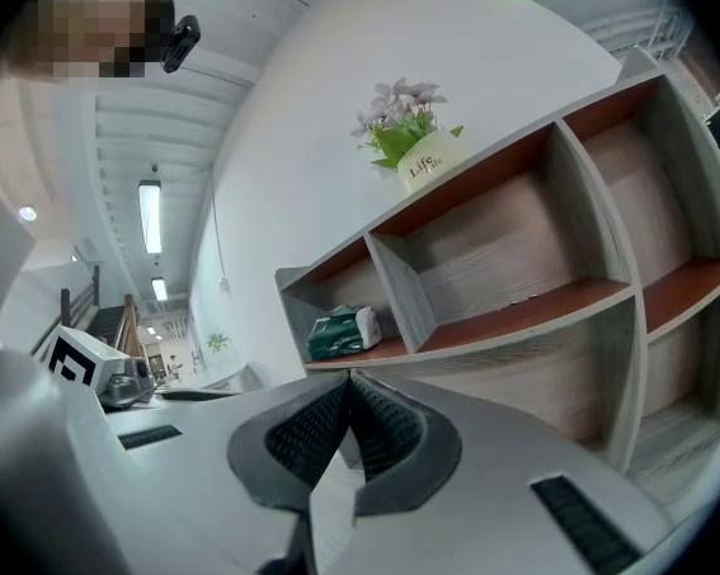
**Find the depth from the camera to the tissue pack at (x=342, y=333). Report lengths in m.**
0.408 meters

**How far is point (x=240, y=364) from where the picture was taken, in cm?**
127.9 centimeters

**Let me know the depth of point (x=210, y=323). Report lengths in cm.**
185.6 centimeters

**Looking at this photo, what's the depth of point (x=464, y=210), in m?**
0.312 meters

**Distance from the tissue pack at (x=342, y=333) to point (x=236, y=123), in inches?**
64.4 inches

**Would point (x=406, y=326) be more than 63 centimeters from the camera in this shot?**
no

